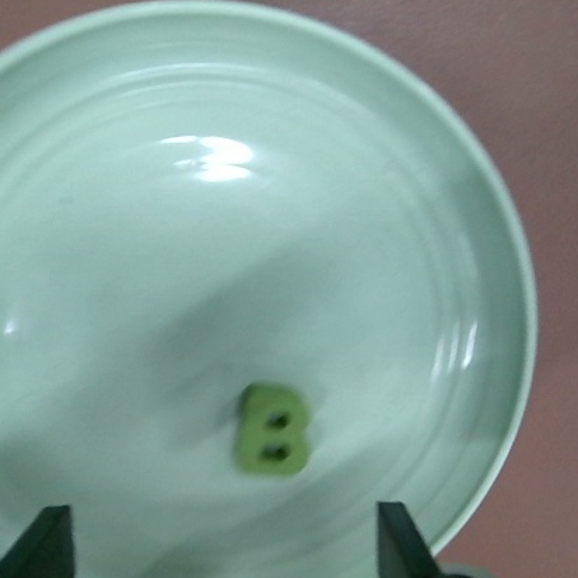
To aim the arm at the pale mint green round plate at x=171, y=205, jog it 2 cm to the left and 9 cm up.
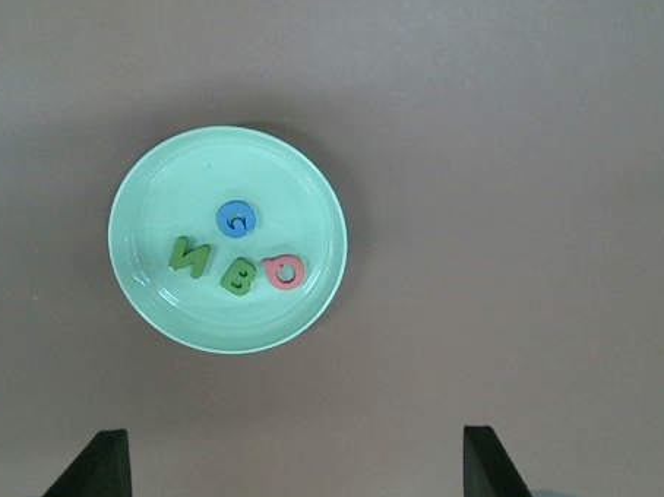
To aim the arm at the pale mint green round plate at x=173, y=193, jog it 12 cm to the left and 5 cm up.
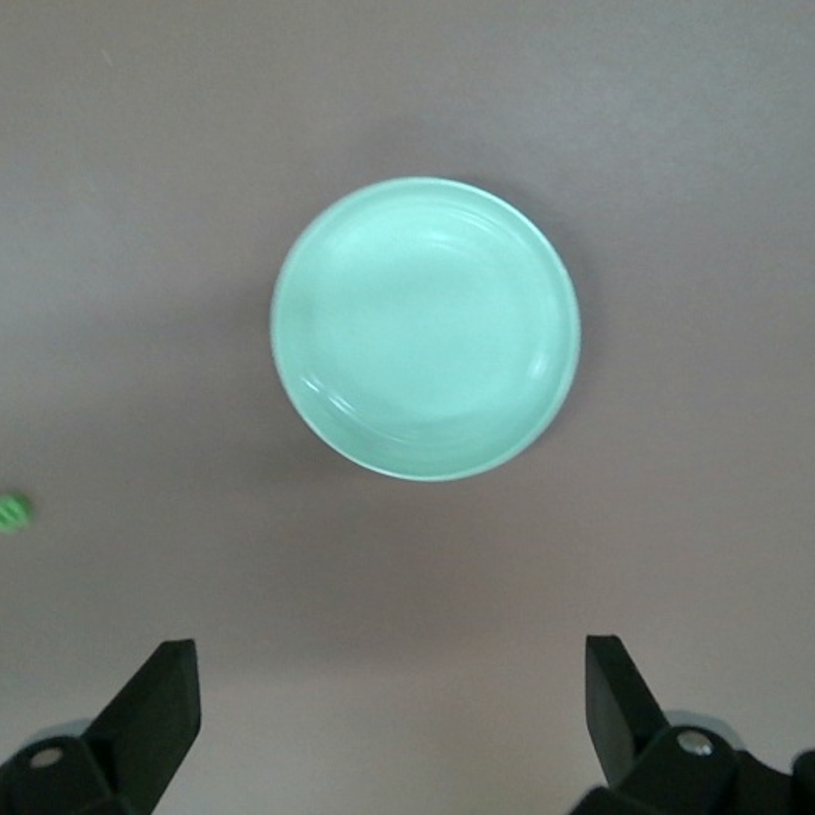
To aim the arm at the pale mint green round plate at x=425, y=309, jog it 1 cm to the right and 9 cm up.
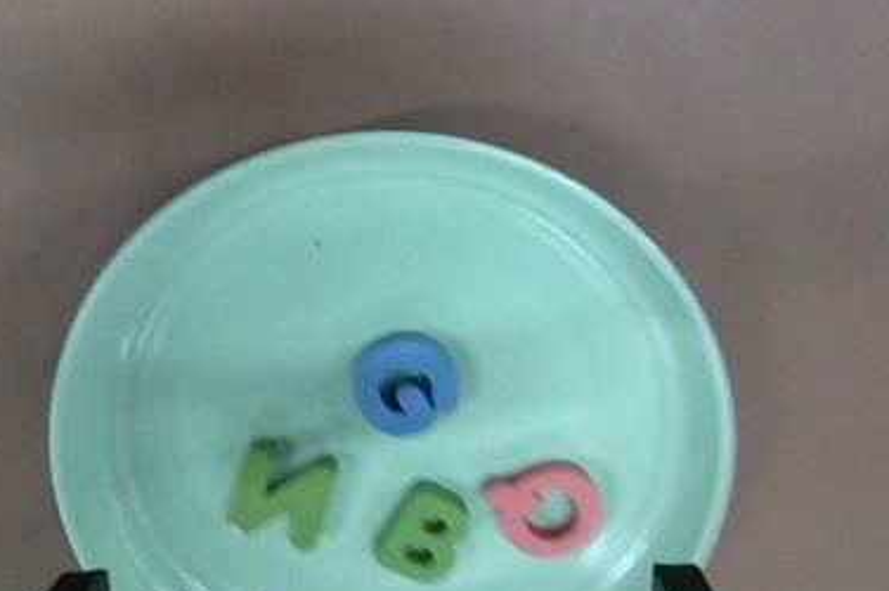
To aim the arm at the pale mint green round plate at x=225, y=327, jog it 5 cm to the left and 2 cm up.
